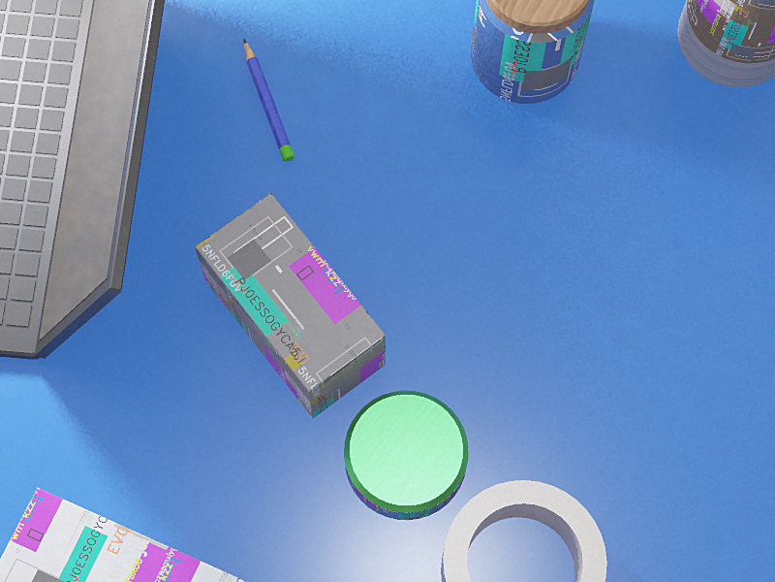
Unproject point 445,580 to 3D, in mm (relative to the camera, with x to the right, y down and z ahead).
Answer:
(38, 190, 1076)

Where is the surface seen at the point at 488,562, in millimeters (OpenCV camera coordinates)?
(69, 185, 1120)

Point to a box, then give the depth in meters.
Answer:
[292, 305], 1.102 meters

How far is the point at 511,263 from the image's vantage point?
118.9cm

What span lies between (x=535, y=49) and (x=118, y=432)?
396 mm

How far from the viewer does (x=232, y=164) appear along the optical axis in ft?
3.983

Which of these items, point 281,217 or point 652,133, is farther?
point 652,133

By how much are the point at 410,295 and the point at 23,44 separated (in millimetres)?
350

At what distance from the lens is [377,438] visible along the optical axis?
111.1cm

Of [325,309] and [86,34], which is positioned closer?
[325,309]

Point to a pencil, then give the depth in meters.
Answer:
(268,105), 1.220 meters

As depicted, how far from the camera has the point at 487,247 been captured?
3.915 feet

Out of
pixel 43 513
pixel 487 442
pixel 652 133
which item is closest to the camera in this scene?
pixel 43 513

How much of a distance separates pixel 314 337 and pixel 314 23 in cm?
28.3

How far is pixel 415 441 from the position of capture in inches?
43.73

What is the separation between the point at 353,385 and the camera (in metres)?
1.150

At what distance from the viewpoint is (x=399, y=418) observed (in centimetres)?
111.6

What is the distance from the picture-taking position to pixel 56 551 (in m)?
1.060

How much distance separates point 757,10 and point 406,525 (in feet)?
1.406
